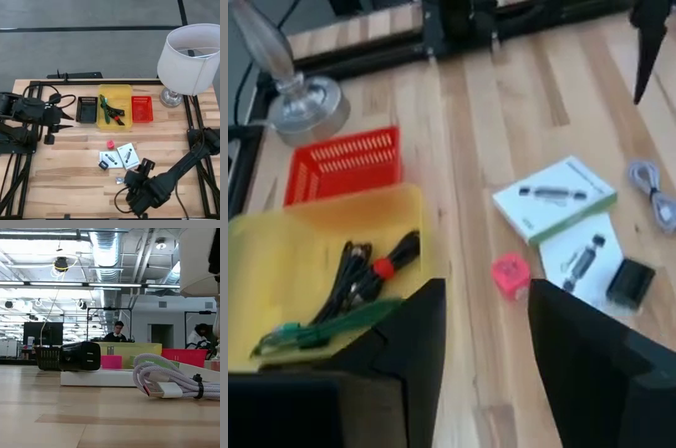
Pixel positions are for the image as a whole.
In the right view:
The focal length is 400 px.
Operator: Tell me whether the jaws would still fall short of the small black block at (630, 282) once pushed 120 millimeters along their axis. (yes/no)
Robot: yes
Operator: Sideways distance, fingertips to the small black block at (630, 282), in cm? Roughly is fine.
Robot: right 15 centimeters
